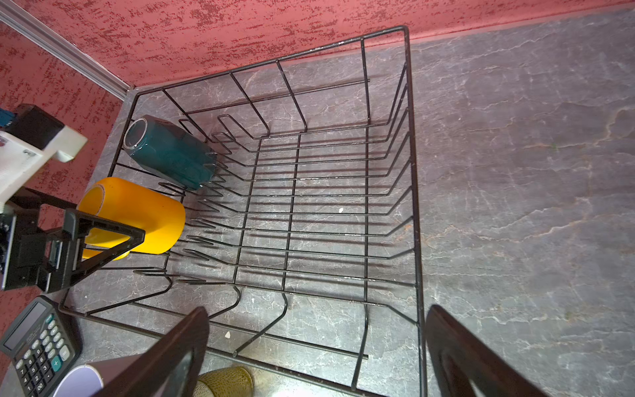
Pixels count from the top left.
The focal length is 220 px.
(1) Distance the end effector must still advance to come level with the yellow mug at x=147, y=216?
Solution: about 7.2 inches
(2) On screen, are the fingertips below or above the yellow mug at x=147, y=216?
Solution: below
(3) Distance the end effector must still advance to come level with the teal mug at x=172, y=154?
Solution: about 10.0 inches
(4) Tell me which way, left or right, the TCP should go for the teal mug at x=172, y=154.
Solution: left
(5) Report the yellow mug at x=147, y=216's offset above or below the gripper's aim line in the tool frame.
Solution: 2.6 inches down
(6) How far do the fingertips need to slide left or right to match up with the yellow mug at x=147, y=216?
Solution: 8.6 inches left
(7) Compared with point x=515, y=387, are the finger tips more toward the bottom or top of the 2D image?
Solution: top
